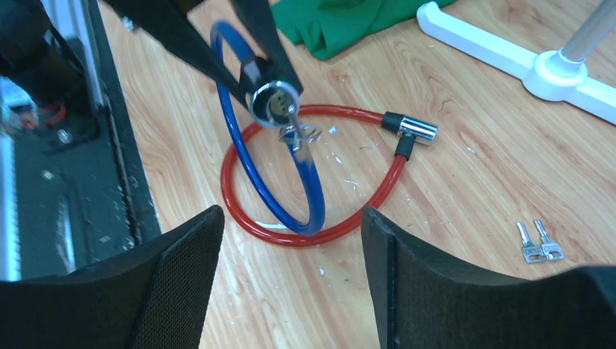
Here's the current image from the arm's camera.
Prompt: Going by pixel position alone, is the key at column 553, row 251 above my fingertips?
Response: No.

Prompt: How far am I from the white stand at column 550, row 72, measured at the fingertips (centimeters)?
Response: Distance is 38.3 cm.

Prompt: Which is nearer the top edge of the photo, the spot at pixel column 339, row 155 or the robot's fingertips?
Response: The spot at pixel column 339, row 155 is nearer the top of the photo than the robot's fingertips.

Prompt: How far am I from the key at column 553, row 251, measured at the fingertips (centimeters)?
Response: Distance is 29.4 cm.

